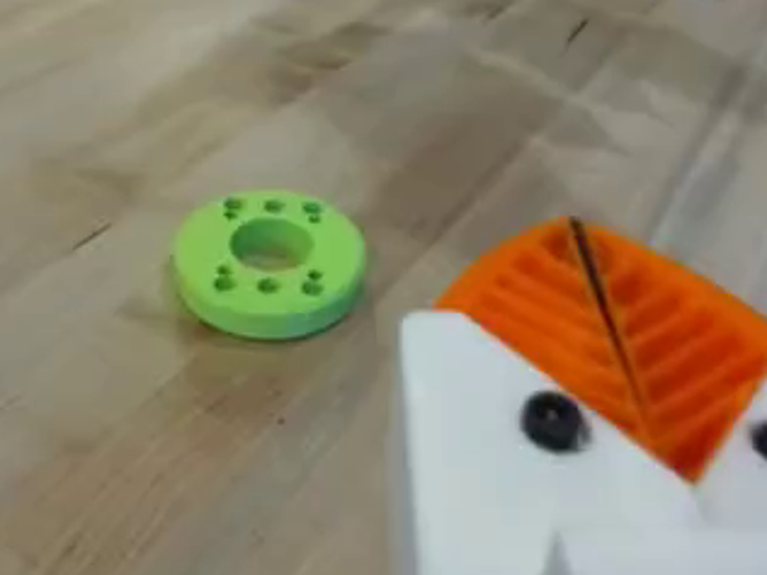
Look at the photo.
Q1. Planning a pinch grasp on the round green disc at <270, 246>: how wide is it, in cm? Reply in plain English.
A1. 8.6 cm or so.

